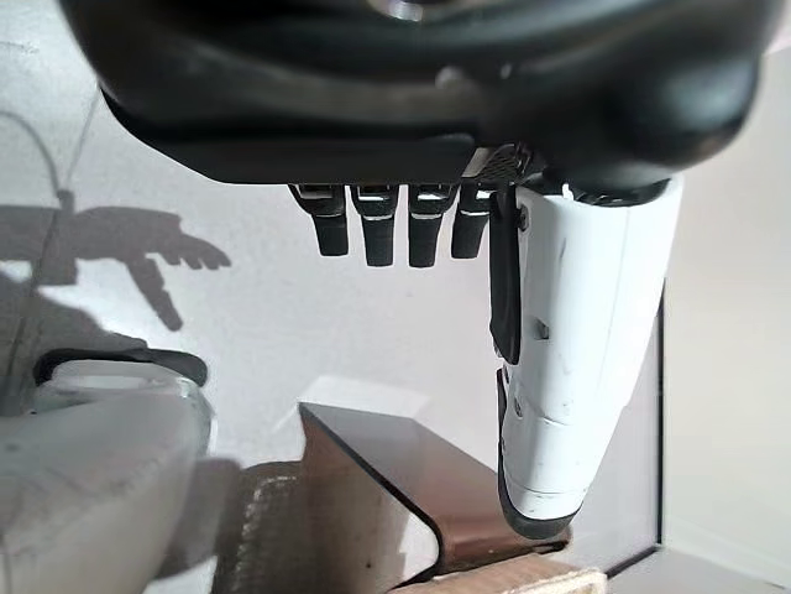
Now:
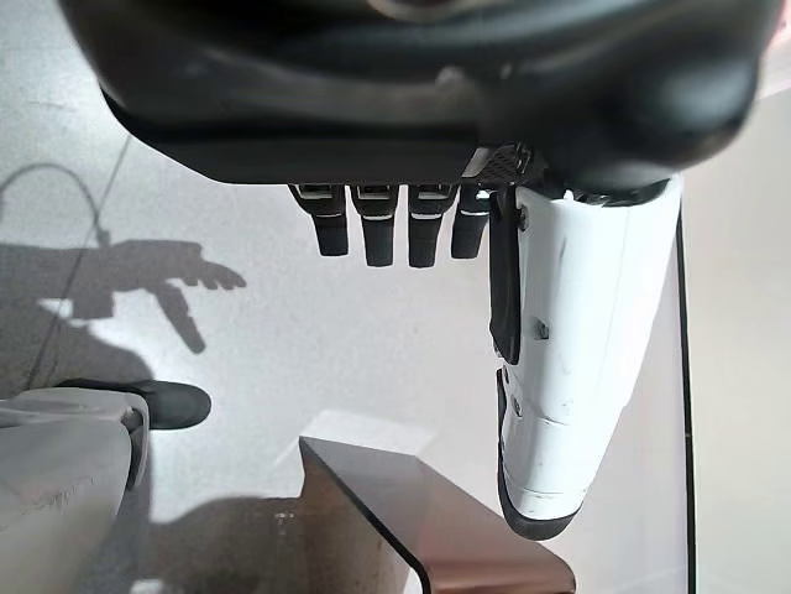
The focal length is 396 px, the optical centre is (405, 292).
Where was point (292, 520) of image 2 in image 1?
[294, 482]
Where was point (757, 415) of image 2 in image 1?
[726, 371]
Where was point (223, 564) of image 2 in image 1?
[227, 528]
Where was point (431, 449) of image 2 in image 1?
[427, 412]
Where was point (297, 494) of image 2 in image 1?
[298, 457]
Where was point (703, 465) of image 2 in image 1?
[675, 419]
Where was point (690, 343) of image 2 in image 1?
[667, 305]
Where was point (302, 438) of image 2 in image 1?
[301, 404]
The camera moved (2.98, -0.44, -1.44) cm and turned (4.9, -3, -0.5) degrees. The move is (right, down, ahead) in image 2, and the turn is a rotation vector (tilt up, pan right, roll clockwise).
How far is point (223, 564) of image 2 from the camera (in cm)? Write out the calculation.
In image 1: (227, 528)
Lens distortion: small
Without the rotation = (227, 528) rotated by (-4.9, 3, 0.5) degrees = (240, 569)
Parallax in x = 240 − 223 = 17 px
Pixels from centre = 240 − 405 = -165 px
Depth = (focal length × move right − pixels from centre × move ahead) ÷ parallax = (396 × 2.98 − (-165) × (-1.44)) ÷ 17 = (1180.08 − 237.6) ÷ 17 = 942.48 ÷ 17 = 55.4 cm
